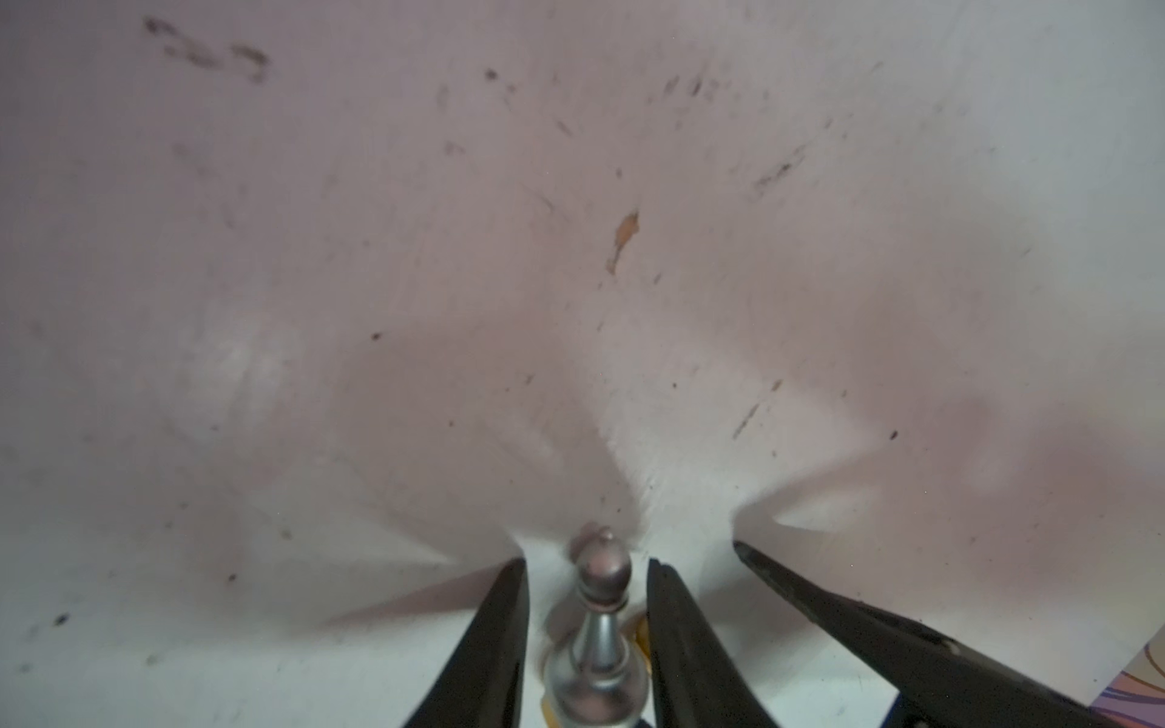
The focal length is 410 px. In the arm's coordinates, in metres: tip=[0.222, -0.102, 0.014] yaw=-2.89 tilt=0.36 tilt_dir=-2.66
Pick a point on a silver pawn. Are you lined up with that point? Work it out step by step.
Silver pawn: at (596, 671)
Where the gripper would land: (581, 578)
Offset right in the picture ≈ 0.002 m
Offset up in the picture ≈ -0.024 m
Picture right, in the arm's axes = (cos(yaw), sin(yaw)) = (cos(-2.89), sin(-2.89)) = (-0.969, -0.249)
Picture up, in the arm's axes = (-sin(yaw), cos(yaw)) = (0.249, -0.969)
Move = offset right × picture right + offset up × picture up = 0.002 × (-0.969, -0.249) + (-0.024) × (0.249, -0.969) = (-0.008, 0.023) m
Target = tip + move = (0.222, -0.102) + (-0.008, 0.023) = (0.214, -0.079) m
Length of the move = √((-0.008)² + 0.023²) = 0.024 m
Lined up (within 0.02 m)? 0.024 ≥ 0.02, so no
